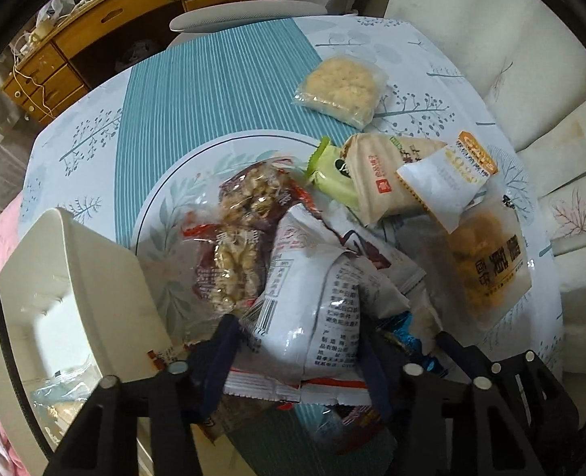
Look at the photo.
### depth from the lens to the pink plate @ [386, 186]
The camera can't see the pink plate from here.

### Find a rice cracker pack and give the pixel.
[341, 89]

